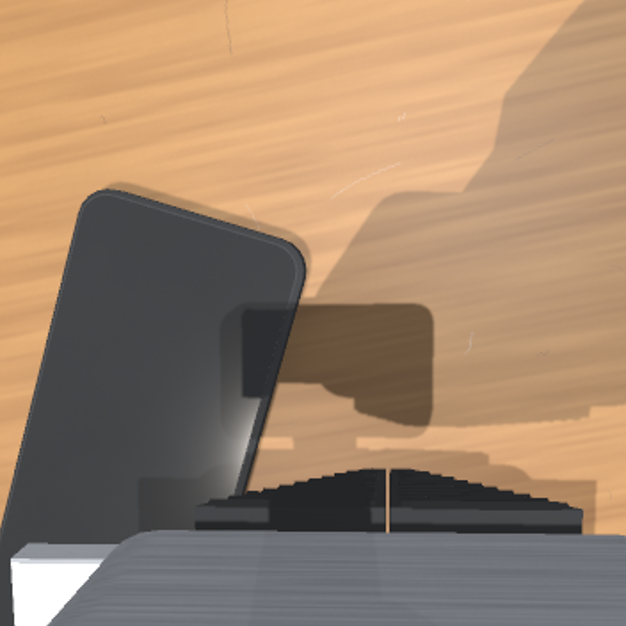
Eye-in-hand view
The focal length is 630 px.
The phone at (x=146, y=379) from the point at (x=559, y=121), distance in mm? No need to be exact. 142 millimetres.
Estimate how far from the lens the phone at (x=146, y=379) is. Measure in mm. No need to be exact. 193 millimetres.
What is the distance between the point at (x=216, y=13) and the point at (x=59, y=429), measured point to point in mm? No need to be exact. 133 millimetres.
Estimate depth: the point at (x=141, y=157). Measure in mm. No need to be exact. 195 millimetres.
